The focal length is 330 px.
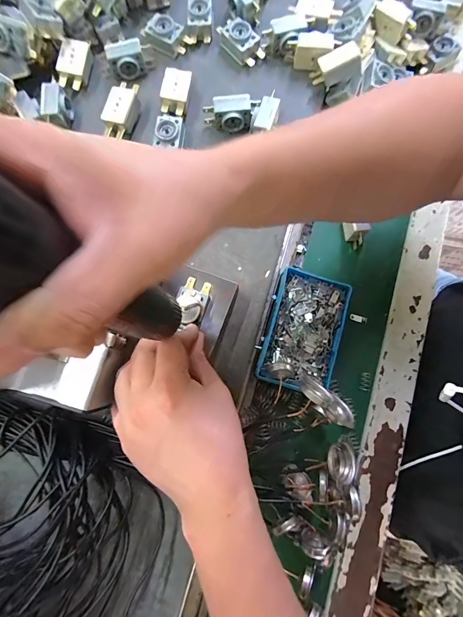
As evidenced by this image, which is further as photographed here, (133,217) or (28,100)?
(28,100)

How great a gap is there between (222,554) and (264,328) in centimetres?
18.5

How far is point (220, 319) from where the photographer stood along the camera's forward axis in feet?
0.963

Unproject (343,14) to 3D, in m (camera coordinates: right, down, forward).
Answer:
(0.119, -0.313, 0.352)

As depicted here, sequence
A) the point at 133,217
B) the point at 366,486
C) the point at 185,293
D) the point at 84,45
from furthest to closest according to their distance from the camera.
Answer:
the point at 84,45, the point at 366,486, the point at 185,293, the point at 133,217

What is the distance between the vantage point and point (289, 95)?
35.6cm

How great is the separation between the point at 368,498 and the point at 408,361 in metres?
0.138

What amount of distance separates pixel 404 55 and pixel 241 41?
7.28 inches

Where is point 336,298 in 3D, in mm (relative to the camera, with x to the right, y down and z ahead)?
(106, -10, 333)

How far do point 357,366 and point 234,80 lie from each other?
33.7cm

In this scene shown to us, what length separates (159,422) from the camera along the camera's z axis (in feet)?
0.682

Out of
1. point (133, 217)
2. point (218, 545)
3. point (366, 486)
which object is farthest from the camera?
point (366, 486)

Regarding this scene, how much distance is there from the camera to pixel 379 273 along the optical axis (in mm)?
354

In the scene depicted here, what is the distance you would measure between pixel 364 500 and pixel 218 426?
7.45 inches

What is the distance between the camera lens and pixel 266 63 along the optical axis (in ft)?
1.194

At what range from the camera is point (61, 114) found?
0.340m

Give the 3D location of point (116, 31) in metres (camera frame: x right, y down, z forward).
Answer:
(-0.127, -0.305, 0.363)

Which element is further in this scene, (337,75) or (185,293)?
(337,75)

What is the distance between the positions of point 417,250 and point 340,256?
8.3 cm

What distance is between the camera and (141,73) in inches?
14.34

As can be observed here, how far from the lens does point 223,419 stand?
23.4cm

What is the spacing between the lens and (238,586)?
0.658 feet
